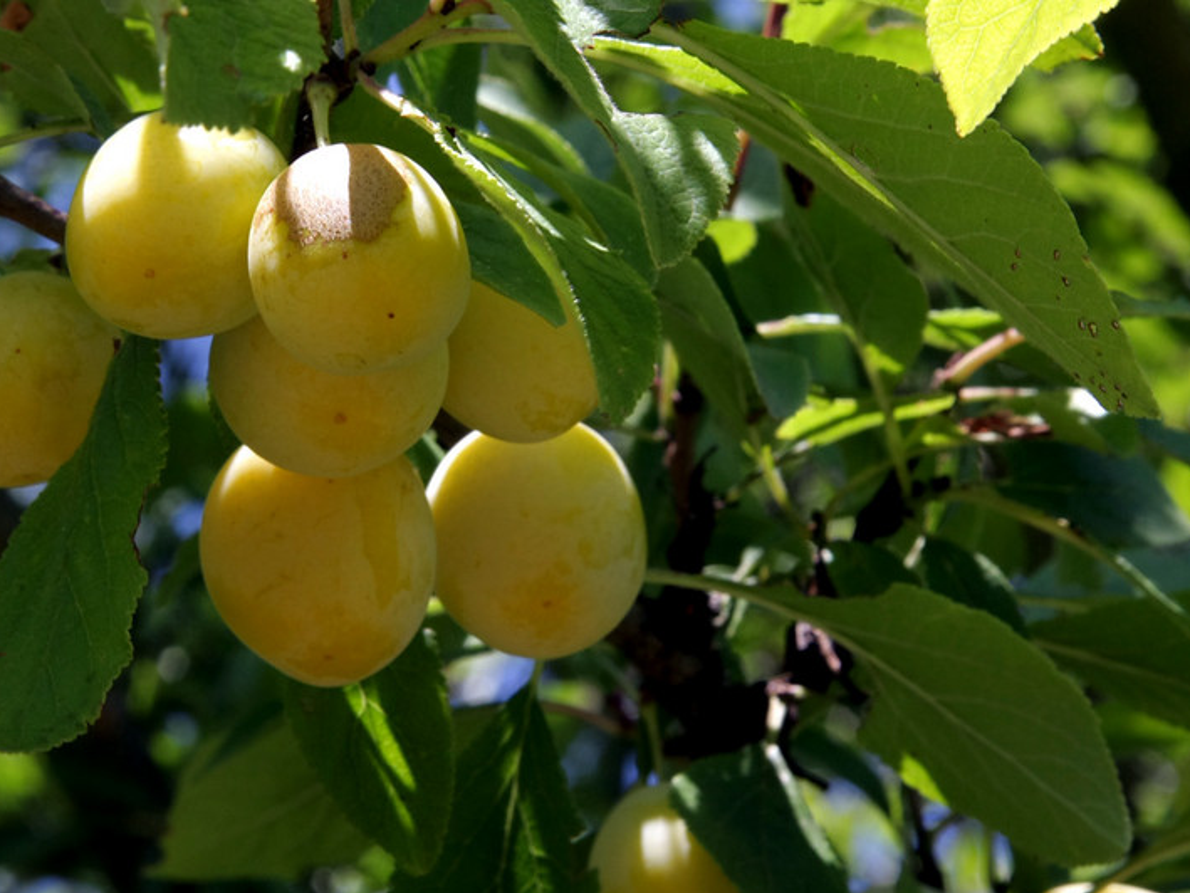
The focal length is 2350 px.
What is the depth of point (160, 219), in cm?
26.8
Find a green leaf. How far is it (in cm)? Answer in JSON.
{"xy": [920, 183], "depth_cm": 28.8}
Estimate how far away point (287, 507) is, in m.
0.305
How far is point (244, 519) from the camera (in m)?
0.307
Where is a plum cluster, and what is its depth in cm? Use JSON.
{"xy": [284, 381], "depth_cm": 28.0}
